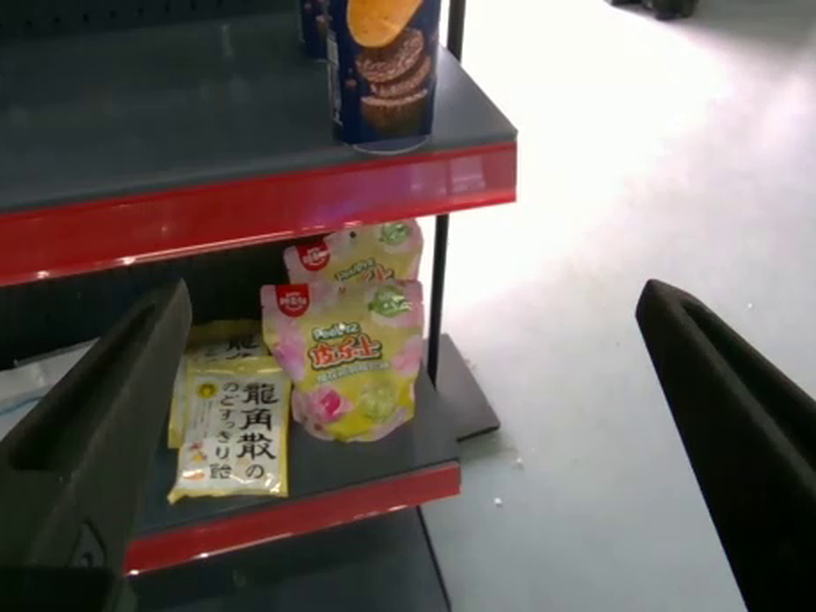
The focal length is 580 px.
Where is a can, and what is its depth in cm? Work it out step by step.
Pixel: (381, 29)
Edge pixels: (329, 76), (434, 76)
Size in the image = 434 − 329 = 105 px
Physical size ≈ 6.1 cm
Depth = focal length × physical size ÷ size in the image = 580 × 6.1 ÷ 105 = 33.7 cm
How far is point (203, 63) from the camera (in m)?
0.479
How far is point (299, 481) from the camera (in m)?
0.681
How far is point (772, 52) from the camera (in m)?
2.827
